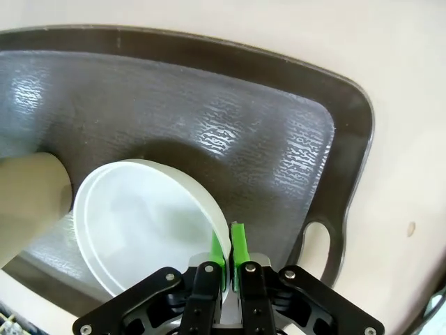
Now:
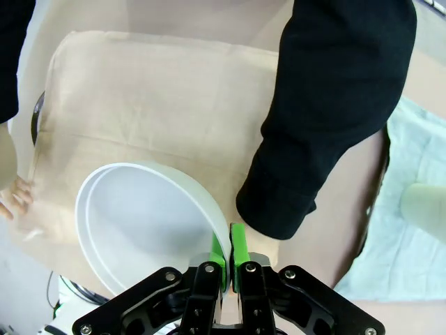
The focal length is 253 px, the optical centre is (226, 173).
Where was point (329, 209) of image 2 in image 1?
[388, 296]
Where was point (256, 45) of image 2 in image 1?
[310, 20]
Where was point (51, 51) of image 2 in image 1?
out of view
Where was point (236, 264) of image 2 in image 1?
on the gripper
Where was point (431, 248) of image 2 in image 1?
out of view
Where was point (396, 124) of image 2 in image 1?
out of view
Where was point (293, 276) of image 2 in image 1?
on the gripper
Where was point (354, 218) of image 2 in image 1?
[413, 301]
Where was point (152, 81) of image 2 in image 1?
[102, 93]
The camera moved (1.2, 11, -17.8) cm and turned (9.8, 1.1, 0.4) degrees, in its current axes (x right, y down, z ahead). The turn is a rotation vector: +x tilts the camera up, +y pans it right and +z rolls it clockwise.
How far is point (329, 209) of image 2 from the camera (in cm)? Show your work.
In image 1: (388, 296)
Lens distortion: too large to triangulate
Estimated depth ≈ 36.5 cm
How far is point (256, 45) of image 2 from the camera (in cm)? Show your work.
In image 1: (310, 20)
Lens distortion: too large to triangulate
Estimated depth ≈ 34.8 cm
